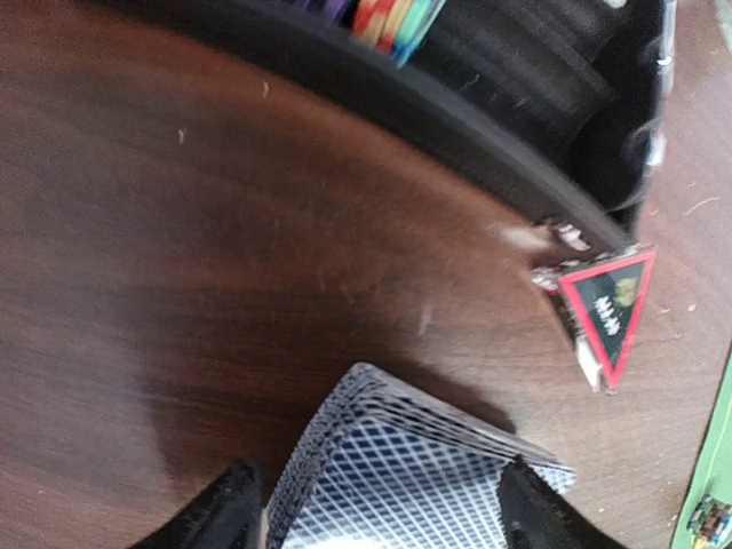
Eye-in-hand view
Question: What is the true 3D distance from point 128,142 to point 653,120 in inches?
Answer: Estimated: 6.1 inches.

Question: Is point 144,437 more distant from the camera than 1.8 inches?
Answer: yes

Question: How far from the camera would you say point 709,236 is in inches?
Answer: Depth: 6.8 inches.

